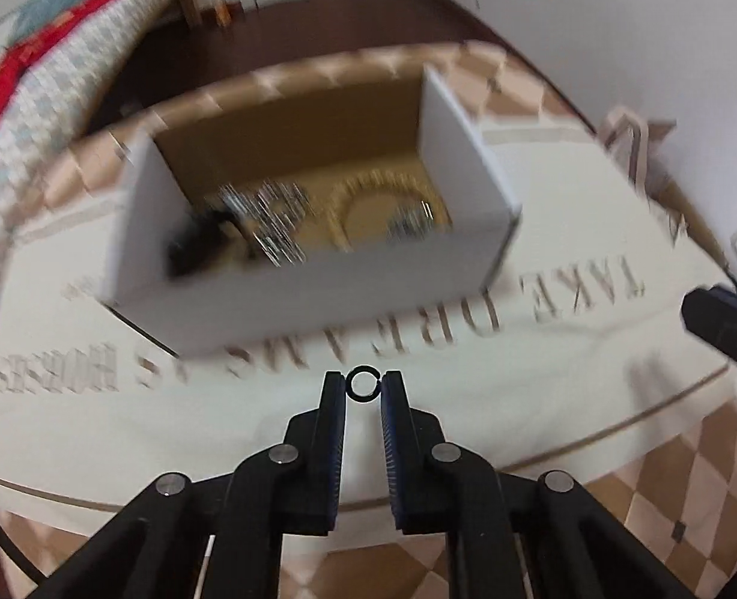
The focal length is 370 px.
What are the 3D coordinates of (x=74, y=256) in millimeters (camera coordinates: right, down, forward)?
(-234, -32, 224)

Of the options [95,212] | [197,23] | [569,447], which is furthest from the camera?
[197,23]

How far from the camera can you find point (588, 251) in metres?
0.211

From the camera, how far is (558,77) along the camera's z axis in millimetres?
869

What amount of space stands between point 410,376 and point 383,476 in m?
0.052

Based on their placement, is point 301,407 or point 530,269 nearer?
point 301,407

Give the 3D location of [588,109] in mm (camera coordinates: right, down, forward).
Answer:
(627, -530, 804)

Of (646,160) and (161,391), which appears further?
(646,160)

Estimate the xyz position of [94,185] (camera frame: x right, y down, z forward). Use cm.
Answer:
(-25.1, -10.2, 25.7)

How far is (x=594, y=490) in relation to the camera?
0.489 feet

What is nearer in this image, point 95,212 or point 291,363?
point 291,363

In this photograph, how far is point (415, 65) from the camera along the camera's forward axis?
12.14 inches

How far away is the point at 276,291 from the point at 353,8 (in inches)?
72.88

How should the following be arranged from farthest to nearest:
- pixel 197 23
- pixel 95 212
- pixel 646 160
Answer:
pixel 197 23 > pixel 646 160 > pixel 95 212

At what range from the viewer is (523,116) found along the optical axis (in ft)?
0.894

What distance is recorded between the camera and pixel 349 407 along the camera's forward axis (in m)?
0.176

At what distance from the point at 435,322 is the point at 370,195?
0.308 ft

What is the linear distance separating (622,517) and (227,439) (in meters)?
0.218

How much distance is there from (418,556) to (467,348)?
10.9 cm

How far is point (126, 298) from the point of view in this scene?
0.421ft

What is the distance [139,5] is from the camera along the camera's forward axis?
638 mm

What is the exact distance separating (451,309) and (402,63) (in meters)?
0.262

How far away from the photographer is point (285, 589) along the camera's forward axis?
0.441 ft
